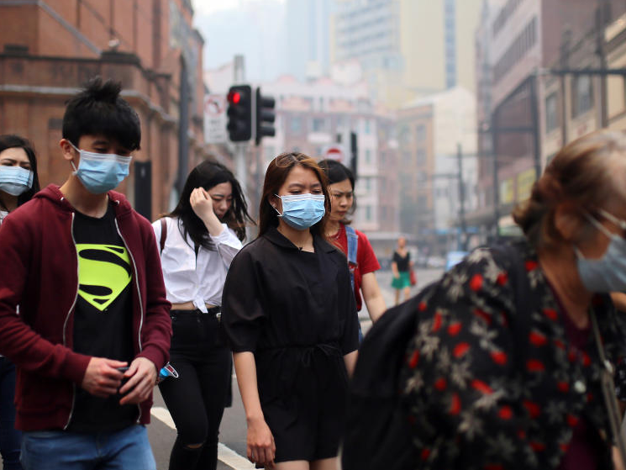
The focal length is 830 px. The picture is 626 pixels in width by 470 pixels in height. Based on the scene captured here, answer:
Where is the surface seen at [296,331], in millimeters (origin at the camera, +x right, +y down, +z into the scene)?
(-74, 424, 3654)

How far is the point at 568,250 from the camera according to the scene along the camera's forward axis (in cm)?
205

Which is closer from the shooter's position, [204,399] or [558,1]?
[204,399]

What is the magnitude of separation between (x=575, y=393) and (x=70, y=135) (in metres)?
1.97

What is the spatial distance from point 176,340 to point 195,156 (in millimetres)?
38018

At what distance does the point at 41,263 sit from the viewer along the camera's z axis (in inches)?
112

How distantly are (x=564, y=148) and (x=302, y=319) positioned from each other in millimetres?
1792

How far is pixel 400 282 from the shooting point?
898 inches

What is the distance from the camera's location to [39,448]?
283cm

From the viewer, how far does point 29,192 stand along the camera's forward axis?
14.9 feet

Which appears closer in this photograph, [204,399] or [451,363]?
[451,363]

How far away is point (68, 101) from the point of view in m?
3.22

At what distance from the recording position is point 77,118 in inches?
117

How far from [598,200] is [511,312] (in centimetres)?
33

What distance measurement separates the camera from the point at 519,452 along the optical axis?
1.88 meters

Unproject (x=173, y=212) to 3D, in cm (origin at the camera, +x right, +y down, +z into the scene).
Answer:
(-91, -15, 540)

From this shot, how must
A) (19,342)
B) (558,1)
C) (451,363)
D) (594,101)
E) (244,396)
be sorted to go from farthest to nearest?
1. (558,1)
2. (594,101)
3. (244,396)
4. (19,342)
5. (451,363)

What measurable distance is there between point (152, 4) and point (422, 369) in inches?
1701

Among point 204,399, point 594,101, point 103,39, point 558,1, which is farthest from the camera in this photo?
point 558,1

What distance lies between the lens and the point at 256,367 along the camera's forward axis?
3.69m

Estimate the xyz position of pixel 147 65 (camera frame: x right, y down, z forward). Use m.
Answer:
(-8.16, -8.36, 40.81)

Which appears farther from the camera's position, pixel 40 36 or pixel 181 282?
pixel 40 36

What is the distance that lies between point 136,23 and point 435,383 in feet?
132
